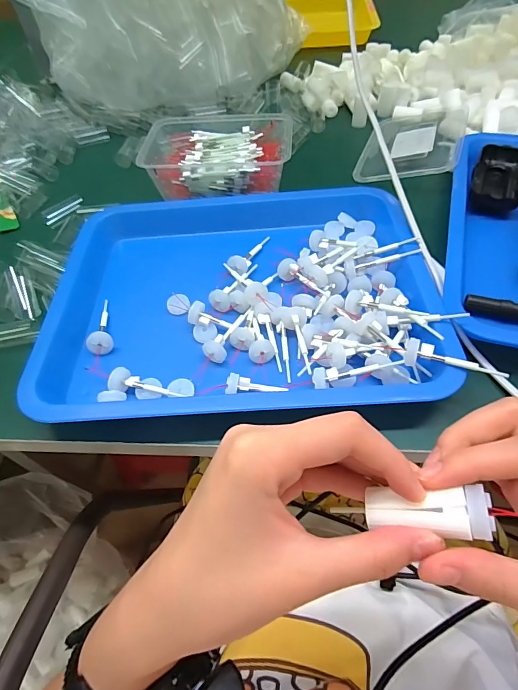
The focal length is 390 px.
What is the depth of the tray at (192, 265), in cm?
37.6
